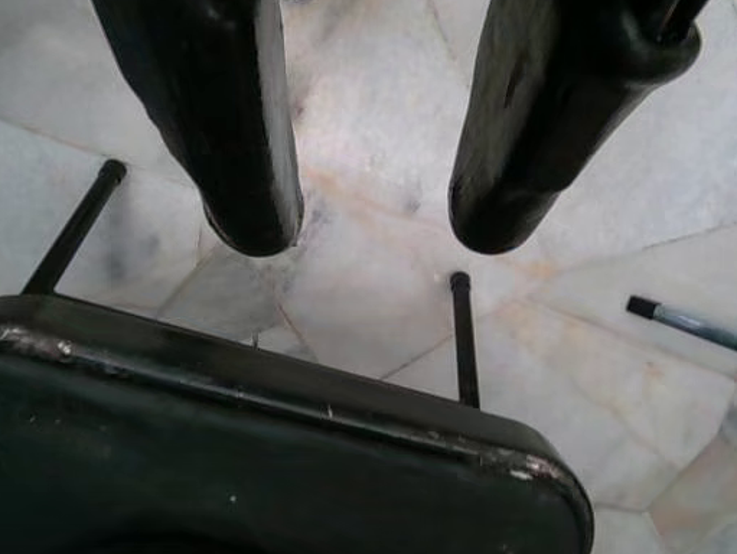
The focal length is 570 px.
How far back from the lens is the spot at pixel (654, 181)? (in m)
0.692
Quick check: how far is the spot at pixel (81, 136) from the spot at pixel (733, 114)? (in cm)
76.1
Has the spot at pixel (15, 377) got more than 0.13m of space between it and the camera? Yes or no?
Yes.
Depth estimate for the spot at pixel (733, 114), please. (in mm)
689
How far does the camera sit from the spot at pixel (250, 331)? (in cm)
69.1
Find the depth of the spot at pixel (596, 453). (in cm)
77.4
